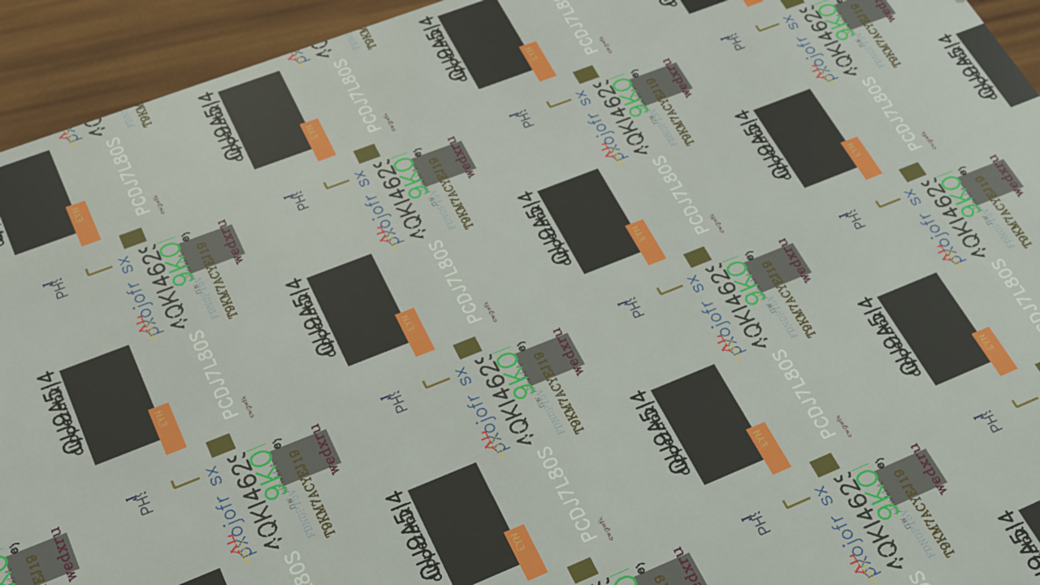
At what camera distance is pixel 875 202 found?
1.223 feet

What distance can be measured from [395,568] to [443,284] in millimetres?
62

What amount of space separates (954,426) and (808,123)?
3.00 inches

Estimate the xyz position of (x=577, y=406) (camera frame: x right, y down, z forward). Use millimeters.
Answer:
(11, 22, 346)

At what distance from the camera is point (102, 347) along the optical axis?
351 mm

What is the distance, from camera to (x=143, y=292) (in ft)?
1.17

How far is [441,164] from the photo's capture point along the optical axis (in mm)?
375

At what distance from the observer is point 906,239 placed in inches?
14.50

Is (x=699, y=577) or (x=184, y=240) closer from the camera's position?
(x=699, y=577)

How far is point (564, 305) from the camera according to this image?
1.175 feet

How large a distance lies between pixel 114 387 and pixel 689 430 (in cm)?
11.2

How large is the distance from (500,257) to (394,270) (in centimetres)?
2.2

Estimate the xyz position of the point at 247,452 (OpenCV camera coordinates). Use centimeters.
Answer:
(-5.2, 3.1, 33.9)

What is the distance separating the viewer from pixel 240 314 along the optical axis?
1.166 feet

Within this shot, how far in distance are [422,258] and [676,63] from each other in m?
0.07

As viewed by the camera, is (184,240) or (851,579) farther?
(184,240)

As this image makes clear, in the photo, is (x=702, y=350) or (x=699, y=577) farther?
(x=702, y=350)

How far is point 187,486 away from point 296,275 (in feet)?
0.17

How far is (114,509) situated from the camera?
33.3 centimetres

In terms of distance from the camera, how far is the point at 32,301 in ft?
1.17

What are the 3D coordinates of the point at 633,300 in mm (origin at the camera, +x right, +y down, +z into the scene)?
(23, 2, 359)
